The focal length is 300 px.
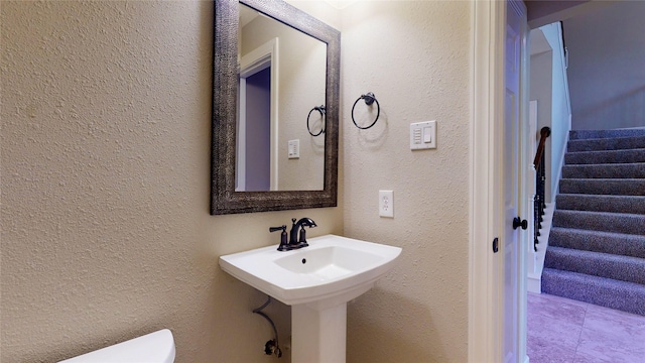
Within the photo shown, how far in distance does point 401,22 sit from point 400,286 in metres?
1.19

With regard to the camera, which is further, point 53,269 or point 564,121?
point 564,121

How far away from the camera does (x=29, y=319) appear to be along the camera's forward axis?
762 mm

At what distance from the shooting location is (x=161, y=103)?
981 mm

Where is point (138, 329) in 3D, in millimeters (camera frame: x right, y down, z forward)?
(-569, 457, 934)

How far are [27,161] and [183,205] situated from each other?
40cm

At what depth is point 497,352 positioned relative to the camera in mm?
1182

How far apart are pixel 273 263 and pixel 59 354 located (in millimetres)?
613

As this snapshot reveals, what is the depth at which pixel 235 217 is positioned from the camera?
1176mm

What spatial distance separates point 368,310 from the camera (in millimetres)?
1472

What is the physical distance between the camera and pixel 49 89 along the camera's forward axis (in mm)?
781

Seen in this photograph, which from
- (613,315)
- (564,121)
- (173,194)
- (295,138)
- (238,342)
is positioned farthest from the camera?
(564,121)

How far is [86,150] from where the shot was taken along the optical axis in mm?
838

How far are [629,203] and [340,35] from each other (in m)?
3.54

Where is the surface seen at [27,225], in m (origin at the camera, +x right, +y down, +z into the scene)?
(-0.74, 0.11, 0.76)

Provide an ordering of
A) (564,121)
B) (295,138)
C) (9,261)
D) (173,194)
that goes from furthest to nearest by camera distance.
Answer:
(564,121) → (295,138) → (173,194) → (9,261)

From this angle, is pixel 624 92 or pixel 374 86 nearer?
pixel 374 86

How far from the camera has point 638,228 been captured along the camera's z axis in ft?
9.39

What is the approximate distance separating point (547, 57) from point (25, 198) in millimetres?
4485

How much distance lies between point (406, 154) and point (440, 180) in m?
0.19

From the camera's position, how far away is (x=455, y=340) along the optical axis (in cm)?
120

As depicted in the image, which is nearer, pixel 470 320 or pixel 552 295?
pixel 470 320

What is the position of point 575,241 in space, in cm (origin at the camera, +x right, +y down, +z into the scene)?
(254, 60, 303)
